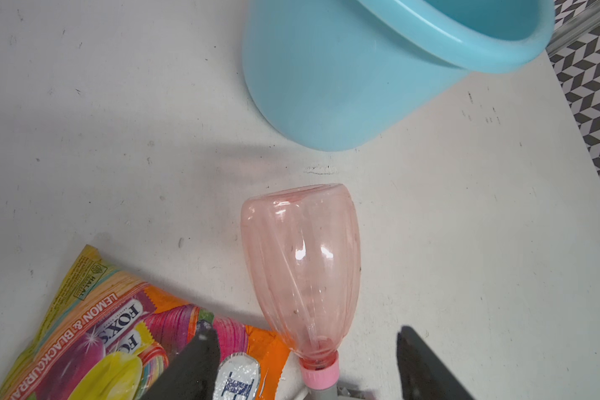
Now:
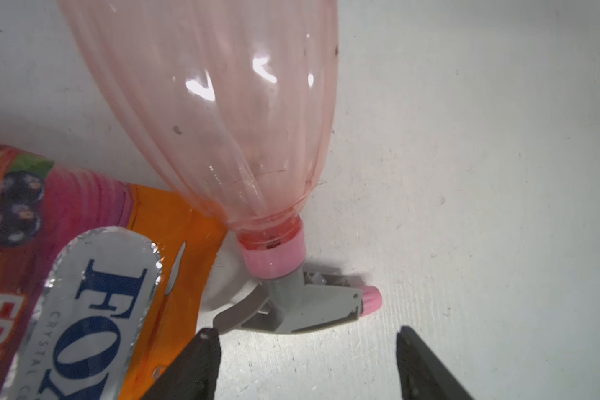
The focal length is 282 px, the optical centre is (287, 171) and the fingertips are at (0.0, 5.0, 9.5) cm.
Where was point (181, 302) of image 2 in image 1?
out of view
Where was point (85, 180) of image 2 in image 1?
[227, 324]
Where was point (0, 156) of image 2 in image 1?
[194, 311]
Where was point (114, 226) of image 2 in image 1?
[241, 352]
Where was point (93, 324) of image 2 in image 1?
out of view
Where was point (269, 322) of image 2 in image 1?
out of view
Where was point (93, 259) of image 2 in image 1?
[231, 371]
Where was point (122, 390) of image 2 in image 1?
out of view
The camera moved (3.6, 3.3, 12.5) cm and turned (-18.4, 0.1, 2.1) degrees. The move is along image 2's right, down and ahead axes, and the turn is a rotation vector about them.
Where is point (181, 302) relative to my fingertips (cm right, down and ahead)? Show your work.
Same point in image 1: out of view, so can't triangulate
Estimated depth ≈ 12.8 cm
Right of the camera ≈ -4.9 cm
Down from the camera ≈ 5.6 cm
From the fingertips = (right, down, depth) - fingertips = (-4.9, 5.6, 12.8) - (0.0, 5.0, 9.5) = (-4.9, 0.6, 3.3) cm
Would closing now pinch that exact spot? no
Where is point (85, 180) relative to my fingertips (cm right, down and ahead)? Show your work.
Same point in image 1: (227, 324)
Lens distortion: small
Corrected for the turn = (227, 324) rotated by (18.4, -0.1, -2.1) degrees = (236, 223)
Shift in x = 236 - 85 = 151 px
Pixels from centre = 236 - 287 = -51 px
Depth = (focal length * move right - pixels from centre * move ahead) / shift = (282 * 3.6 - (-51) * 12.5) / 151 = (1015.2 - (-637.5)) / 151 = 1652.7 / 151 = 10.9 cm
Right of the camera = (x - centre x) * depth / focal length = (85 - 287) * 10.9 / 282 = -7.8 cm
Down from the camera = (y - centre y) * depth / focal length = (180 - 171) * 10.9 / 282 = 0.3 cm
From the fingertips = (right, down, depth) - fingertips = (-7.8, 0.3, 10.9) - (0.0, 5.0, 9.5) = (-7.8, -4.7, 1.4) cm
Would closing now pinch that exact spot? no
